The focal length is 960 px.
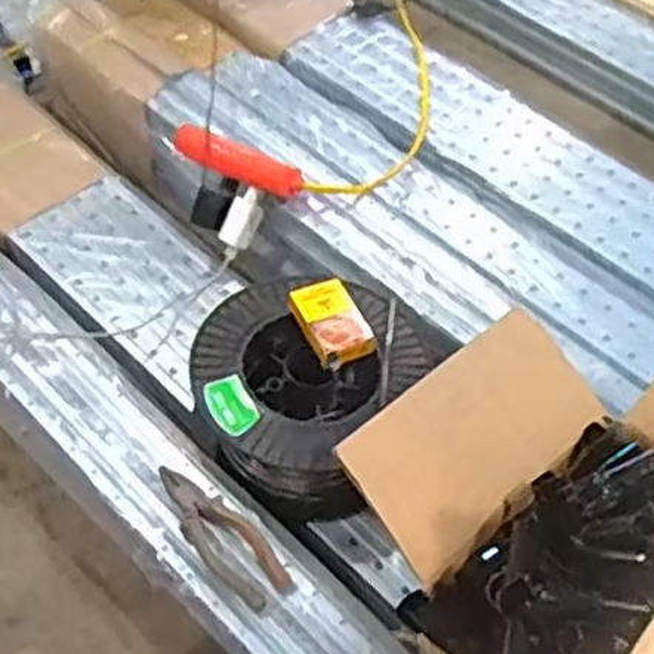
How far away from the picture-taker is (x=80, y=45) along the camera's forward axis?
129.3cm

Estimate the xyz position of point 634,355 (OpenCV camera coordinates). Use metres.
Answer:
(0.356, 0.034, 1.130)

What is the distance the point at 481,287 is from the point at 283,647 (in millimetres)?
467

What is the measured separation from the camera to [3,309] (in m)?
1.015

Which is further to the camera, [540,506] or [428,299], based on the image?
[428,299]

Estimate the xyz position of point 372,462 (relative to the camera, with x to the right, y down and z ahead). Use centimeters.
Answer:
(3.7, 11.1, 78.3)

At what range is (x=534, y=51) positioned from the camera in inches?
61.96

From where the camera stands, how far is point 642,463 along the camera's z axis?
0.846 metres

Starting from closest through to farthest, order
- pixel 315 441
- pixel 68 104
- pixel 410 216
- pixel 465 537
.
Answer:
1. pixel 465 537
2. pixel 315 441
3. pixel 410 216
4. pixel 68 104

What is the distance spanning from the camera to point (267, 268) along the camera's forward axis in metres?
1.232

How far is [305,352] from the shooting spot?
3.250 ft

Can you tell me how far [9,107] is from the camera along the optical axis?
131.8 centimetres

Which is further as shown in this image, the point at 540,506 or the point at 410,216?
the point at 410,216

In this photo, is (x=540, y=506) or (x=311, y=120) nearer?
(x=540, y=506)

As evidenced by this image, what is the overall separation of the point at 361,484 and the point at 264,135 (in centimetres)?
61.0

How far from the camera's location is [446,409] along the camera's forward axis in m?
0.831

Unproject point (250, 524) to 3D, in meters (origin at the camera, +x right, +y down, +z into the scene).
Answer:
(-0.069, 0.180, 0.865)

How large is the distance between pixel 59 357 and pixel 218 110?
16.54 inches

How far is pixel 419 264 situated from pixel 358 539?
1.080 feet

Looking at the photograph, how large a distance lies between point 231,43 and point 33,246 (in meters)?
0.484

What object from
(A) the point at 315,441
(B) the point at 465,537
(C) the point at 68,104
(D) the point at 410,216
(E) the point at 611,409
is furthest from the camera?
(C) the point at 68,104

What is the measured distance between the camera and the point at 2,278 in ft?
3.460

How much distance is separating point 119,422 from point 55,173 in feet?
1.462
